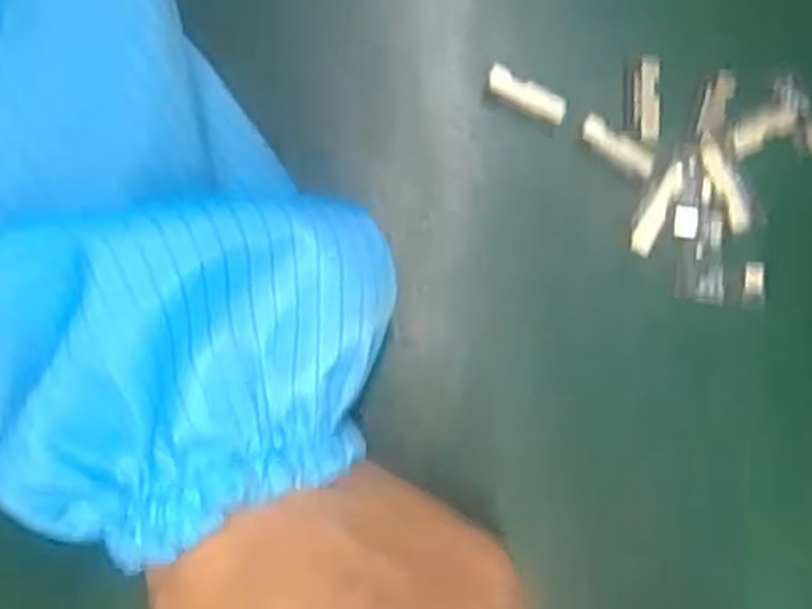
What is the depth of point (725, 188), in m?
0.287
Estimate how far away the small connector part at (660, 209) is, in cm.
28.7
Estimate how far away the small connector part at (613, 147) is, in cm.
29.1
